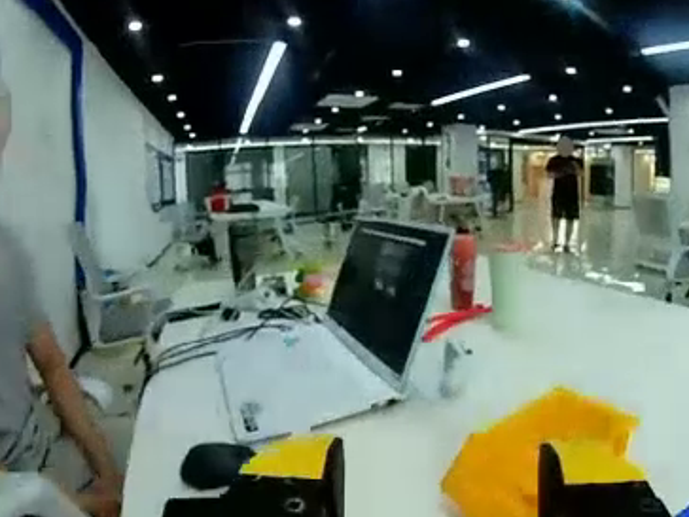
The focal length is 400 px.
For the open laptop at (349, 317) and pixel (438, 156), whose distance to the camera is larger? pixel (438, 156)
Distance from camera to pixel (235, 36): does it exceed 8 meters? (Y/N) N.
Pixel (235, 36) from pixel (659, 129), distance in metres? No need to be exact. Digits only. 5.2
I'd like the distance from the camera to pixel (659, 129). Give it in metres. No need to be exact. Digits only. 3.7
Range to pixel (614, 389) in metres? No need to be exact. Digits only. 0.5
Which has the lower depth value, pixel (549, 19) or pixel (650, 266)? pixel (650, 266)
